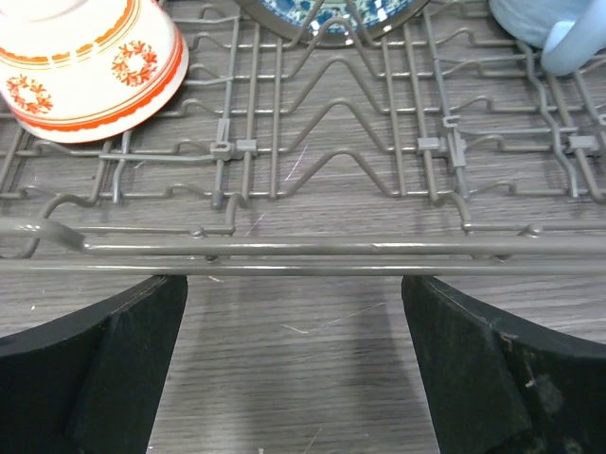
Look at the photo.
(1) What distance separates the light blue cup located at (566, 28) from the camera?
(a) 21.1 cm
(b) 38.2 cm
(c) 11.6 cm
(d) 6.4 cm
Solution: (a)
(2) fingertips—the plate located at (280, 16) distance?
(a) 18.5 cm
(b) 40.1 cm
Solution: (a)
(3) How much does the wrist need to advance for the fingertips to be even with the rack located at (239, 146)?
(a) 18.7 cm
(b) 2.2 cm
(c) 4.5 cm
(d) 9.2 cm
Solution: (d)
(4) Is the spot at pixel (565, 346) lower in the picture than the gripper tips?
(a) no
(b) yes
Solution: (b)
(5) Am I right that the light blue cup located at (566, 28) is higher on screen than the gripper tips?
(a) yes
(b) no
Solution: (a)
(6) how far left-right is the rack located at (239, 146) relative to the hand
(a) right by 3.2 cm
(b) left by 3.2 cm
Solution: (b)
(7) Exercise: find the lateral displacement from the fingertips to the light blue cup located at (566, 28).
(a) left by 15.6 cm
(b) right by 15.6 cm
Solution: (b)
